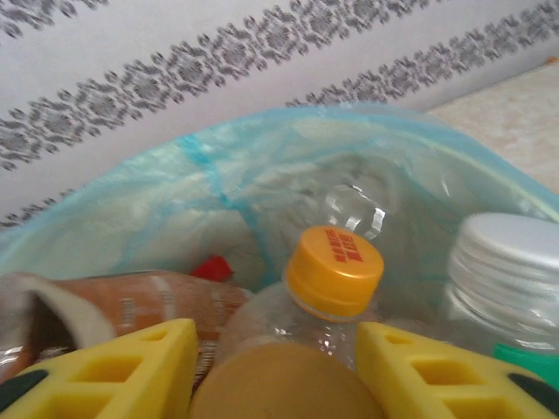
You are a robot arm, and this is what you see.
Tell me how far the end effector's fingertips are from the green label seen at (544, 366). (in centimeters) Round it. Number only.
8
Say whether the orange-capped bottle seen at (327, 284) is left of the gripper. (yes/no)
No.
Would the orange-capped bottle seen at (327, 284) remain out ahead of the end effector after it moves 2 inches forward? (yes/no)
No.
